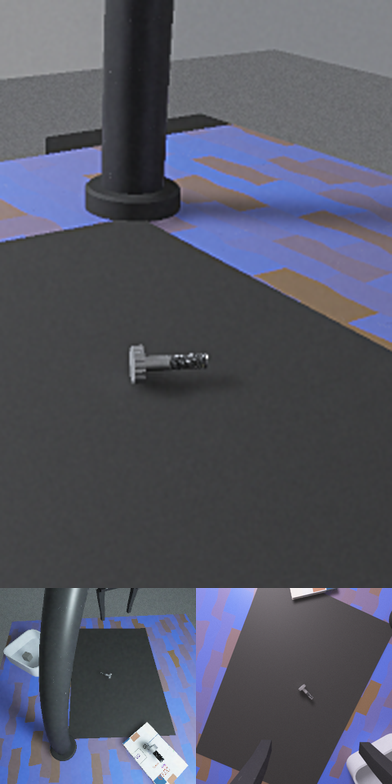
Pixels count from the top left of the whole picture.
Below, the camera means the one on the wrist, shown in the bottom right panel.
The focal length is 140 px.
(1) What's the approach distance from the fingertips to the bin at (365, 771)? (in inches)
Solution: That'd be 11.4 inches.
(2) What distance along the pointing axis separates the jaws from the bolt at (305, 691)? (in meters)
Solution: 0.289 meters from the fingertips.
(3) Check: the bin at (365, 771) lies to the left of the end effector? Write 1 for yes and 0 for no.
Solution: 0
